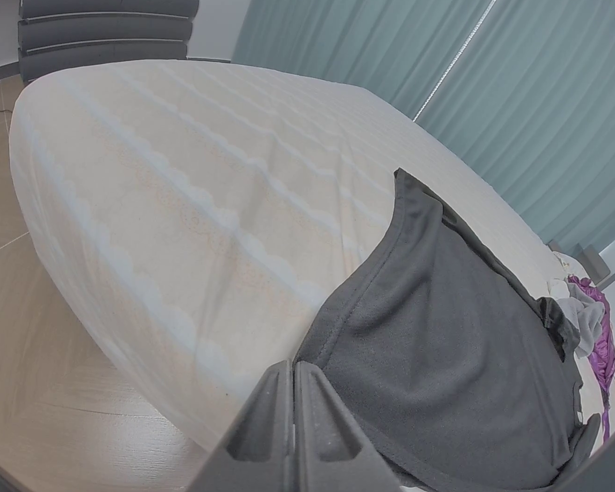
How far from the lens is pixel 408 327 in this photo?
0.163m

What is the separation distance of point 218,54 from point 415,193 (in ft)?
7.287

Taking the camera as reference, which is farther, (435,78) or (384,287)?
(435,78)

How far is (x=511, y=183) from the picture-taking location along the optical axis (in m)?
1.289

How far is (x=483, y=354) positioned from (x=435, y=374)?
0.083m

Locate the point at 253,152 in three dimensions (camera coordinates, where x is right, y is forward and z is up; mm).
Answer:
(-57, 245, 101)

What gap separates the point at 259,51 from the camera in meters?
1.648

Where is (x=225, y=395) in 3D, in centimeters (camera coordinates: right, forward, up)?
(-4.5, 11.9, -8.5)

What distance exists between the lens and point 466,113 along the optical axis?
1243mm

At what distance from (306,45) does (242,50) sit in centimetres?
63.1

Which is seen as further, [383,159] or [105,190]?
[383,159]

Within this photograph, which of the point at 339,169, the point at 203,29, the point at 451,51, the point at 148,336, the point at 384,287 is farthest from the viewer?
the point at 203,29

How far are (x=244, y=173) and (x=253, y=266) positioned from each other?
0.328ft

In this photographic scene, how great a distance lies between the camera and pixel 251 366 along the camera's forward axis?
12.5cm

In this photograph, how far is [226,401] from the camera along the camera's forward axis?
12.0 centimetres

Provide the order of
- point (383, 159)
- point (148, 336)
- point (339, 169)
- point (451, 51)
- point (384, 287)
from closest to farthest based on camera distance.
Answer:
1. point (148, 336)
2. point (384, 287)
3. point (339, 169)
4. point (383, 159)
5. point (451, 51)

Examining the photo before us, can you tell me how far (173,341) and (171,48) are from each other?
212.2cm

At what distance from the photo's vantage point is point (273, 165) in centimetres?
24.5

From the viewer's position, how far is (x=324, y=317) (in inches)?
5.03

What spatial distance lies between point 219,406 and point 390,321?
0.122 m

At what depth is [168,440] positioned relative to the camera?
332 mm

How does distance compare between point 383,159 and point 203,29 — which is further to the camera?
point 203,29

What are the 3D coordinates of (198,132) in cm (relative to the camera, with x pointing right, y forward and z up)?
(-11.5, 22.7, 12.1)
